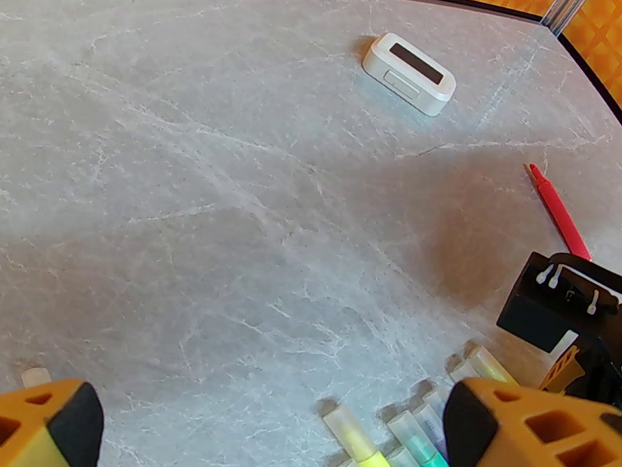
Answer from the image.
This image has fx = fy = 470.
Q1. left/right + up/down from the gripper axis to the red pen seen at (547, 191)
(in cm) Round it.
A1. The gripper should go 30 centimeters to the right and 12 centimeters down.

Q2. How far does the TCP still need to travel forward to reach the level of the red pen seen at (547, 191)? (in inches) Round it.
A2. That'd be 11 inches.

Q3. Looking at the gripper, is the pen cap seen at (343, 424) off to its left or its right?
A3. The pen cap seen at (343, 424)? right.

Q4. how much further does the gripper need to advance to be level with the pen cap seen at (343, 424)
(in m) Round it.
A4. The pen cap seen at (343, 424): 0.08 meters.

